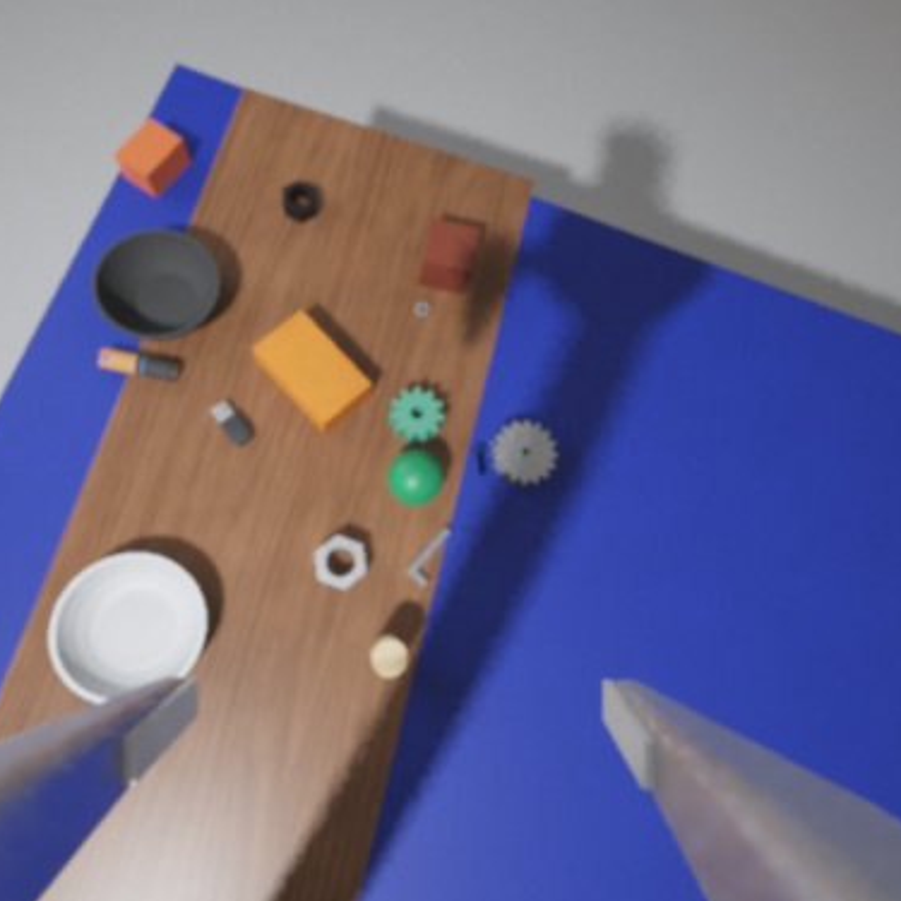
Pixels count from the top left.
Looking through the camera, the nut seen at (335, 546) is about 16 in away.
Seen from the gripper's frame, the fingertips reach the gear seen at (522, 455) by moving 3 in to the right, 2 in up and 12 in forward.
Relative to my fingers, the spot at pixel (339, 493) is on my left.
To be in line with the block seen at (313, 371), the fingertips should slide 3 in to the left.
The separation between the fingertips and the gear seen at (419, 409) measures 13 in.
